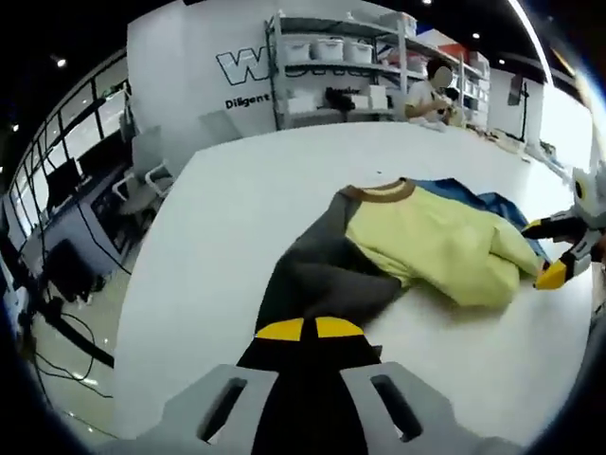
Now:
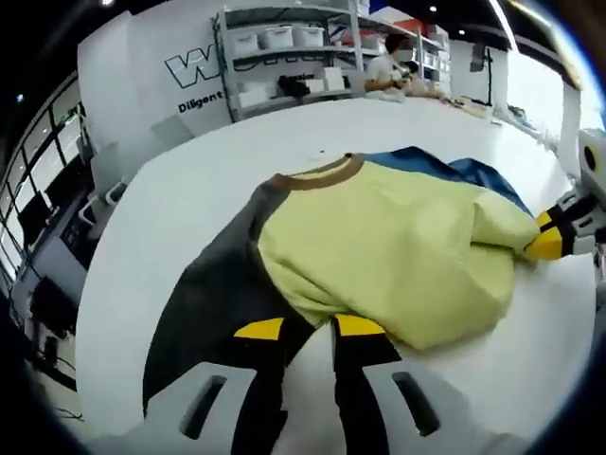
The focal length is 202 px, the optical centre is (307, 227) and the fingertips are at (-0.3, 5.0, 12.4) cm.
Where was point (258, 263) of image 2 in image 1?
[352, 250]
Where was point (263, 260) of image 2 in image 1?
[358, 246]
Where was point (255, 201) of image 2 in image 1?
[337, 205]
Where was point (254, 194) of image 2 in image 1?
[334, 200]
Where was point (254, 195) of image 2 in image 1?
[334, 200]
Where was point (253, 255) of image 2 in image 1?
[347, 242]
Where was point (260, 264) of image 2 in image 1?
[353, 251]
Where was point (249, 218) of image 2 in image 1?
[335, 217]
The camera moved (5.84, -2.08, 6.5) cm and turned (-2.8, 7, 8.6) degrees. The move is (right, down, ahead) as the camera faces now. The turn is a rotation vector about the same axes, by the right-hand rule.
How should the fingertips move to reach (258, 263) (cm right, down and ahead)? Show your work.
Same point in image 1: (352, 250)
Lens distortion: small
Without the rotation = (352, 250) rotated by (2.8, -7, -8.6) degrees = (329, 235)
Disparity in x = 329 - 258 = 71 px
Pixels from centre = 329 - 307 = 22 px
Depth = (focal length * move right - pixels from centre * move ahead) / disparity = (202 * 5.84 - 22 * 6.5) / 71 = (1179.68 - 143) / 71 = 1036.68 / 71 = 14.6 cm
Right of the camera = (x - centre x) * depth / focal length = (258 - 307) * 14.6 / 202 = -3.5 cm
Down from the camera = (y - centre y) * depth / focal length = (263 - 227) * 14.6 / 202 = 2.6 cm
Offset = (right, down, depth) - fingertips = (-3.5, 2.6, 14.6) - (-0.3, 5.0, 12.4) = (-3.2, -2.4, 2.2) cm
If I closed now, would that point be between the fingertips? no
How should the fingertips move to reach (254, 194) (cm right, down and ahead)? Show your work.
Same point in image 1: (334, 200)
Lens distortion: small
Without the rotation = (334, 200) rotated by (2.8, -7, -8.6) degrees = (304, 188)
Disparity in x = 304 - 254 = 50 px
Pixels from centre = 304 - 307 = -3 px
Depth = (focal length * move right - pixels from centre * move ahead) / disparity = (202 * 5.84 - (-3) * 6.5) / 50 = (1179.68 - (-19.5)) / 50 = 1199.18 / 50 = 24.0 cm
Right of the camera: about -6.6 cm
Down from the camera: about -4.0 cm
Offset = (right, down, depth) - fingertips = (-6.6, -4.0, 24.0) - (-0.3, 5.0, 12.4) = (-6.3, -9.0, 11.6) cm
If I closed now, would that point be between the fingertips? no
